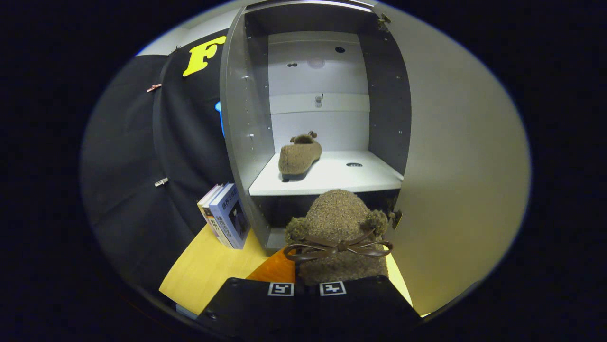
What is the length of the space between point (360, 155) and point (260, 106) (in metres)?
0.34

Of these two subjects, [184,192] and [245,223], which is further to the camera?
[184,192]

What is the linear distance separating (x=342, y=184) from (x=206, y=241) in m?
0.63

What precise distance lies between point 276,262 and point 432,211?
9.87 inches

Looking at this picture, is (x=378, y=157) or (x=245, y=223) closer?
(x=378, y=157)

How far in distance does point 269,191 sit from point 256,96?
0.911 feet

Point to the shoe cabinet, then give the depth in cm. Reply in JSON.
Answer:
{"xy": [327, 95], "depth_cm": 43.8}

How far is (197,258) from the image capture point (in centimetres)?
41.1

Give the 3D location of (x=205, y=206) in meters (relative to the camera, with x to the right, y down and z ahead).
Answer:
(-0.307, 0.102, 0.389)

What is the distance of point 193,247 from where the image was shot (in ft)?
1.51

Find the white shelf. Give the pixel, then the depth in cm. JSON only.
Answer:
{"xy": [332, 180], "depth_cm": 32.3}

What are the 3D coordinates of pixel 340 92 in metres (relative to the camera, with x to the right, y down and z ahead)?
(0.109, -0.318, 0.430)

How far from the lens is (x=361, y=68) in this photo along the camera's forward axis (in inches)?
14.82

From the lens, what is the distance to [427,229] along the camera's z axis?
199mm

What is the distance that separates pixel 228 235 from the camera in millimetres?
463

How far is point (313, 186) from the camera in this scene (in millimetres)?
304

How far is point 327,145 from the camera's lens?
0.53m

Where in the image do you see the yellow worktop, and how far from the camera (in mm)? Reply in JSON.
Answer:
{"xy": [208, 268], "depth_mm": 377}

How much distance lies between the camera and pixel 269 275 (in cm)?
8.2
